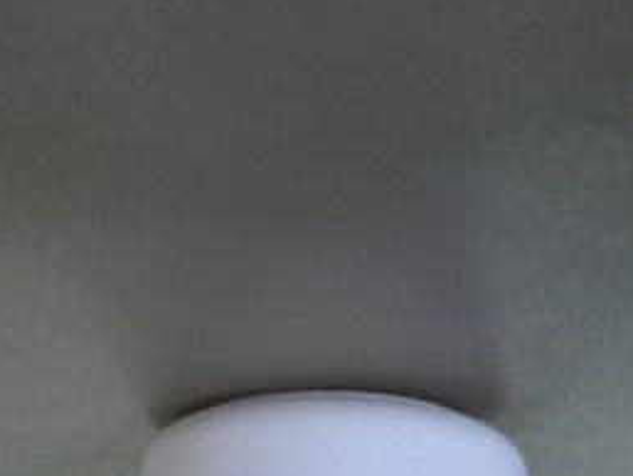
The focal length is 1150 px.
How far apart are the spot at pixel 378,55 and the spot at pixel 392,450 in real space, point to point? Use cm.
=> 7.3
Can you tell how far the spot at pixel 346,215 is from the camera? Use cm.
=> 11.0
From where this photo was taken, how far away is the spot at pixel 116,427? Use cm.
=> 17.9
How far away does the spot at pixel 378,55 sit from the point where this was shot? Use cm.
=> 8.6
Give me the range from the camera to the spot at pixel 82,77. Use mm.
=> 87
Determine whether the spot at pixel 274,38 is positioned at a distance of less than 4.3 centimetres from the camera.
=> Nope
